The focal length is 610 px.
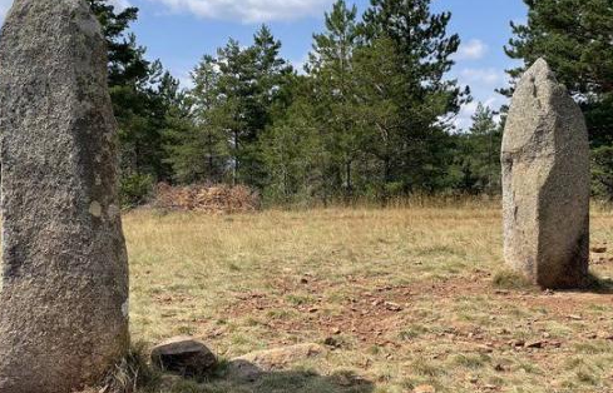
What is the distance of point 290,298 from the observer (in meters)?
7.08

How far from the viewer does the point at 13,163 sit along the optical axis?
432 centimetres

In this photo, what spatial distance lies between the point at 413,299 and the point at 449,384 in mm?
2574

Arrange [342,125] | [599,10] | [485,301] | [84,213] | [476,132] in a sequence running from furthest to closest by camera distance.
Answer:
[476,132] → [342,125] → [599,10] → [485,301] → [84,213]

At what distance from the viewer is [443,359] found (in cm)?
482

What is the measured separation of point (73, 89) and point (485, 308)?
4450 mm

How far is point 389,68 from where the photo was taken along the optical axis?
2055 centimetres

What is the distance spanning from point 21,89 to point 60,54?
1.26 ft

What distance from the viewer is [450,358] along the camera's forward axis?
4.81 m

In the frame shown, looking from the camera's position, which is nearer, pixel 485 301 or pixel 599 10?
pixel 485 301

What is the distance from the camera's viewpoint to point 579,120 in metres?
7.21

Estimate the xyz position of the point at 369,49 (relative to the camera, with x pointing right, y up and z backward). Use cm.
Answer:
(212, 495, -2058)

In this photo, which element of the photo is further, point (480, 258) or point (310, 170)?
point (310, 170)

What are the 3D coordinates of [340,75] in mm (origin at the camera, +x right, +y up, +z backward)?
(1220, 4329, -21938)

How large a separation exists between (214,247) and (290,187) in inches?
671

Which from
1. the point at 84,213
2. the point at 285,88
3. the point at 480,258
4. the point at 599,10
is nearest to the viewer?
the point at 84,213

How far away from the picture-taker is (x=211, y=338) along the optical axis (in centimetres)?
565

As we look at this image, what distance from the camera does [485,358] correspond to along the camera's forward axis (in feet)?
15.8

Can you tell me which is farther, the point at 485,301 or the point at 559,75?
the point at 559,75

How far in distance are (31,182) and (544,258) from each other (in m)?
5.52

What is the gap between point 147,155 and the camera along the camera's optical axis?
4283 cm

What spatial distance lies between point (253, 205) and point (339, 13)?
337 inches

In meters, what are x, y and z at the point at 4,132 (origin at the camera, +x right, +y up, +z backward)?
(-2.09, 0.45, -4.34)
